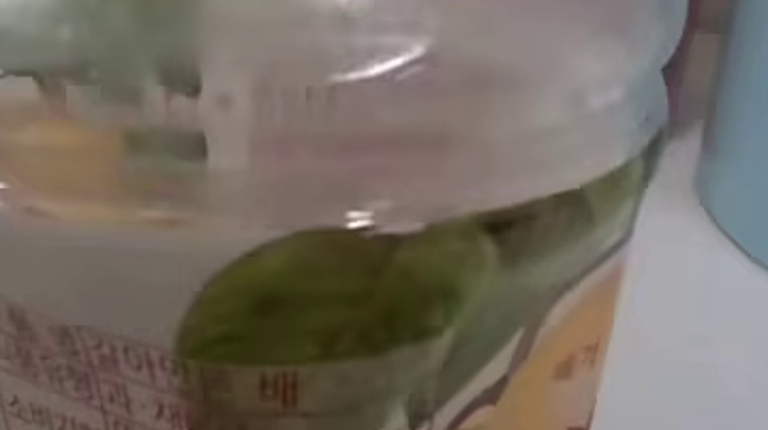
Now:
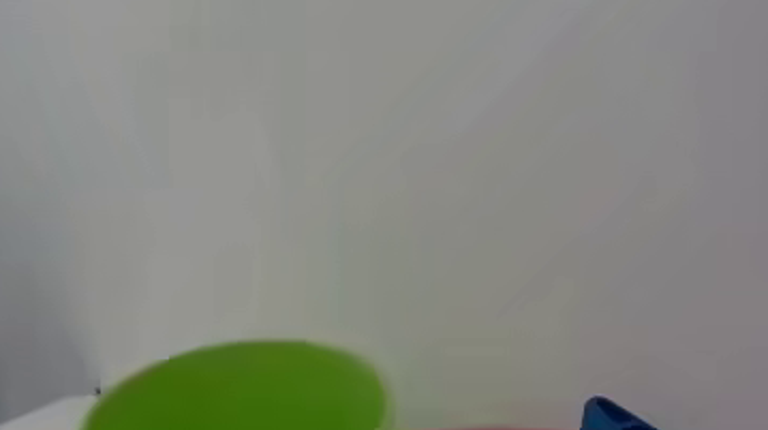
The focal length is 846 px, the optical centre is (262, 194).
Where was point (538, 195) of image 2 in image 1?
out of view
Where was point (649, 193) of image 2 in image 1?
out of view
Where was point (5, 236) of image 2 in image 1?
out of view
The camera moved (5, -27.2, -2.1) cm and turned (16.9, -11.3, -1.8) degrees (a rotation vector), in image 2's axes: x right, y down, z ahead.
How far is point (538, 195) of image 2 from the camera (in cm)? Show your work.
Same point in image 1: out of view, so can't triangulate
Depth ≈ 47.2 cm
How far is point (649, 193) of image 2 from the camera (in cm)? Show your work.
Same point in image 1: out of view, so can't triangulate
Depth ≈ 42.3 cm
